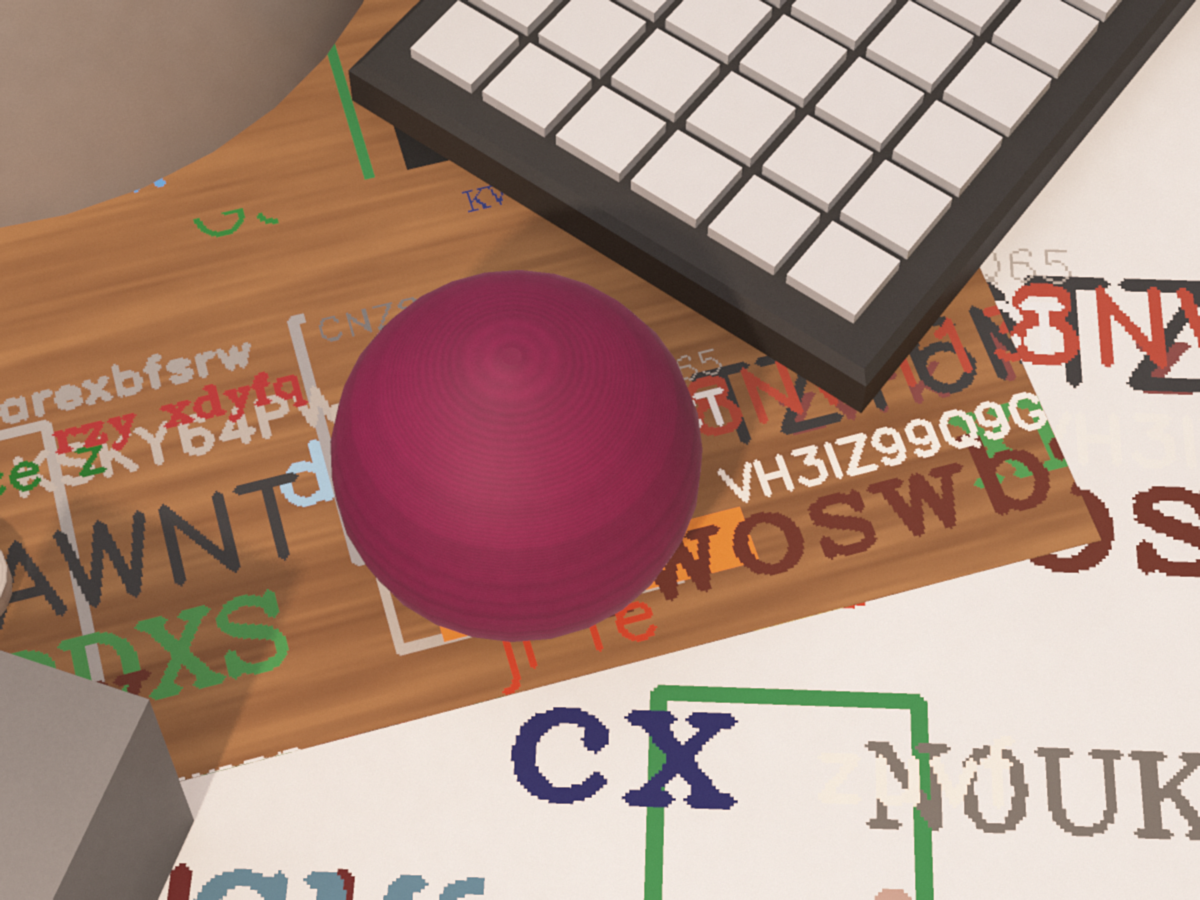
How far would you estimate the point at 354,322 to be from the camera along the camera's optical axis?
49.8 centimetres

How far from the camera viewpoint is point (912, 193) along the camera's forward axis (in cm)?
49.3

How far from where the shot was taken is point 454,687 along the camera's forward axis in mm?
457

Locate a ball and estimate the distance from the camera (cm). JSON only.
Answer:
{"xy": [516, 456], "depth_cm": 41.0}

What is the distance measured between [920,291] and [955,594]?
2.42 inches

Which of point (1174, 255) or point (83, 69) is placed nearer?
point (83, 69)

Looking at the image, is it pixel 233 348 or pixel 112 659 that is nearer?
pixel 112 659

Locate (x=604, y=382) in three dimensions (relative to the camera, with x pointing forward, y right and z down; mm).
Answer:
(416, 1, -11)

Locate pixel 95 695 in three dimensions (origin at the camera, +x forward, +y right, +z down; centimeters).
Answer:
(39.9, -8.2, 4.0)

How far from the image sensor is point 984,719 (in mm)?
454

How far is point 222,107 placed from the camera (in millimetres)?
511

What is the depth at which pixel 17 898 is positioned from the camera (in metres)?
0.381

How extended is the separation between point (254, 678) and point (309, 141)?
0.125 m

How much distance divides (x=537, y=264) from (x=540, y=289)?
78 millimetres

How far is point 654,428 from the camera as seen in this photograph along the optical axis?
421mm

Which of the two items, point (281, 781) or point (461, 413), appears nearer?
point (461, 413)

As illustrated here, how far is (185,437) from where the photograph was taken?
0.484 metres
